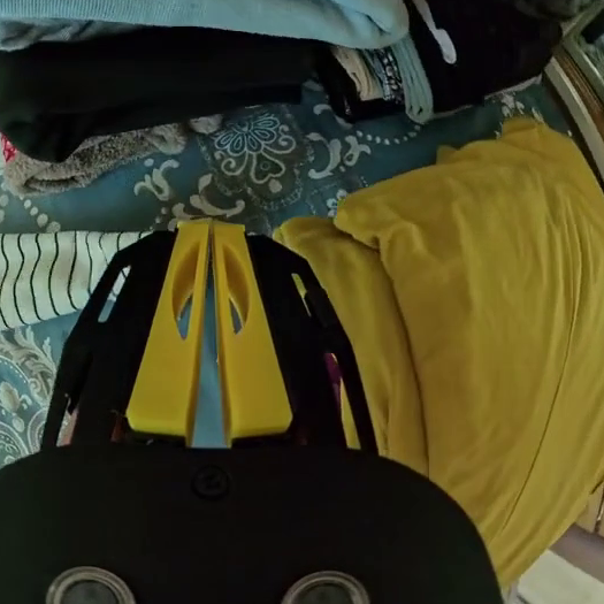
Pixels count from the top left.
At what distance from the camera does the point at column 61, row 242 appear? Use inches.
Answer:
12.1 inches.
Distance, the point at column 203, row 203 to the point at column 61, row 242? Use inches.
Answer:
Around 7.2 inches.
What distance separates the point at column 269, row 221 from the camera? Use inches.
Answer:
The camera is 14.3 inches from the point at column 269, row 221.
How far apart, point to point, are the point at column 362, row 138 and the point at column 79, row 257? Use inches.
Answer:
I get 15.2 inches.
For the log: distance between the point at column 91, row 255 and the point at column 269, row 221? Use inches.
Answer:
Just about 8.4 inches.
